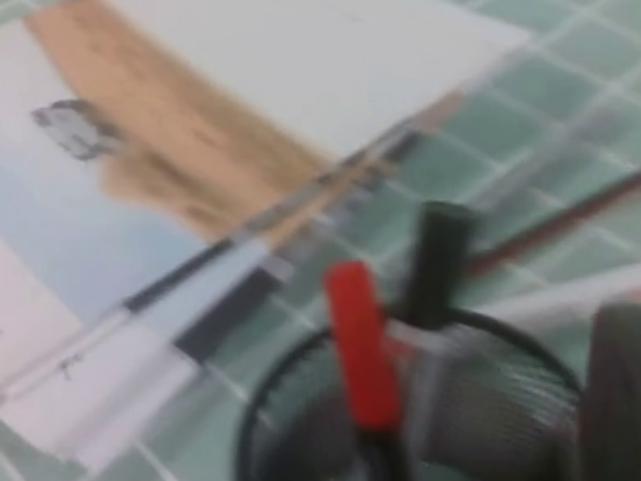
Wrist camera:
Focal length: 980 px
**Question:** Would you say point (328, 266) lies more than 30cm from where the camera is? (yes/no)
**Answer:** yes

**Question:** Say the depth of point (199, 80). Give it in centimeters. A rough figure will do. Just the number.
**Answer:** 48

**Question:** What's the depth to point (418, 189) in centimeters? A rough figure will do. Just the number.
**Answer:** 44

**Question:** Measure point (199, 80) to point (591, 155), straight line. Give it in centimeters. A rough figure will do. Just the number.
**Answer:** 19

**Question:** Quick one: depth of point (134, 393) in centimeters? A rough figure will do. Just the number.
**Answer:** 36

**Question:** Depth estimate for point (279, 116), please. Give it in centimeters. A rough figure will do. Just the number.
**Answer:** 46

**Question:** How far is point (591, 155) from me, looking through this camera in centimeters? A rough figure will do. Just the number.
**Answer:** 46

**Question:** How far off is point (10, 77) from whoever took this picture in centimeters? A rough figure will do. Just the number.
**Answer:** 50

